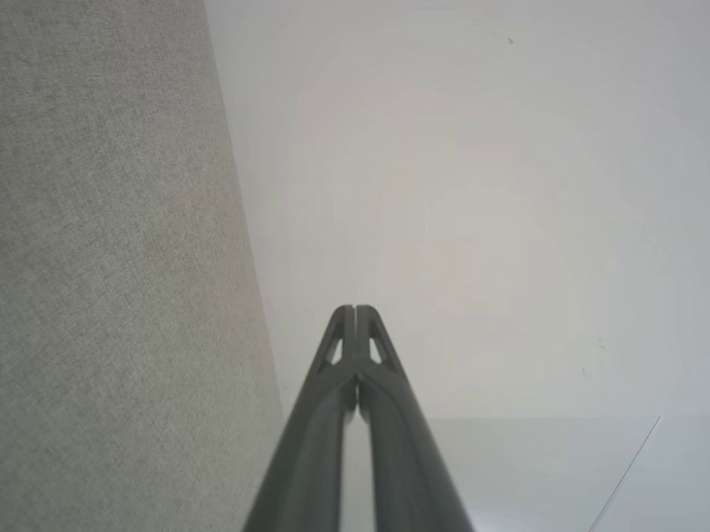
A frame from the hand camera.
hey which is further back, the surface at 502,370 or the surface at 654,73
surface at 502,370
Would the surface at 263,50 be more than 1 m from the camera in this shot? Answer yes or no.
no
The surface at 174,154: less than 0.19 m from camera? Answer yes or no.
no
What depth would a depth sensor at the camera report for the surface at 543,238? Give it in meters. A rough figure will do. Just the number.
0.54
